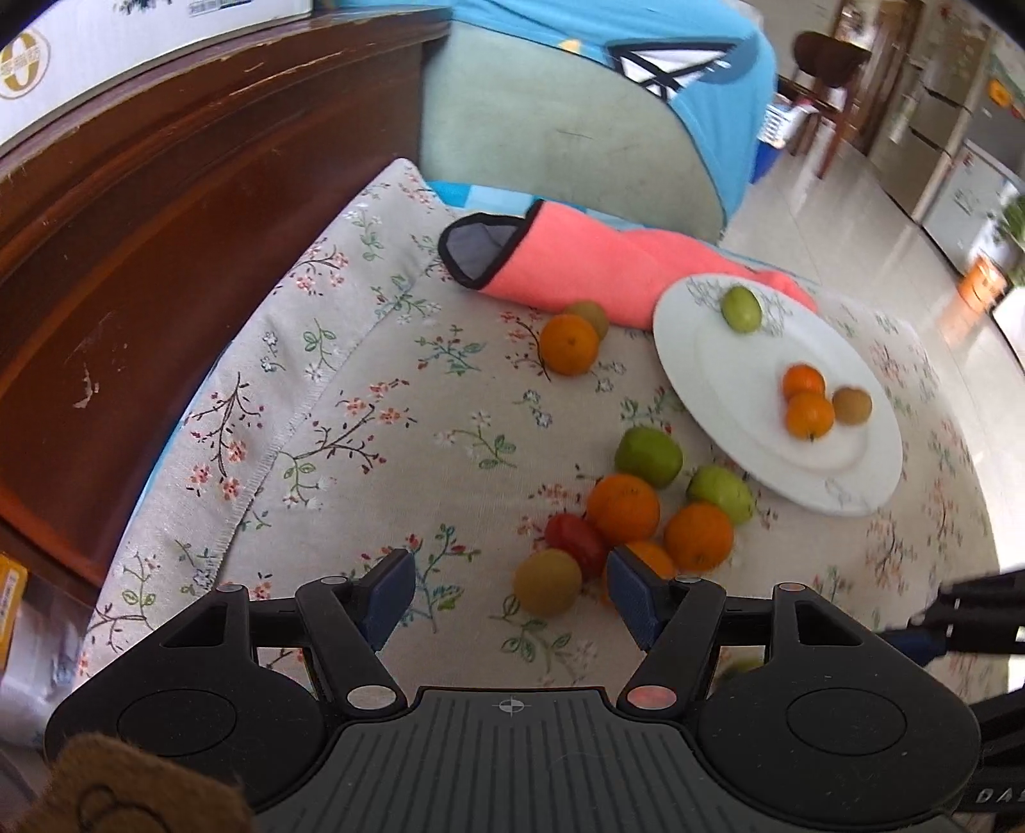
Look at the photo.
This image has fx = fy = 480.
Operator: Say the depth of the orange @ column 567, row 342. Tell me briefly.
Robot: Around 25.3 cm.
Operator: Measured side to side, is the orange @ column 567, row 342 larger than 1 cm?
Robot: yes
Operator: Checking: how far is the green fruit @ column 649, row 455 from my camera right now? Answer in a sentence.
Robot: I'd say 21.5 cm.
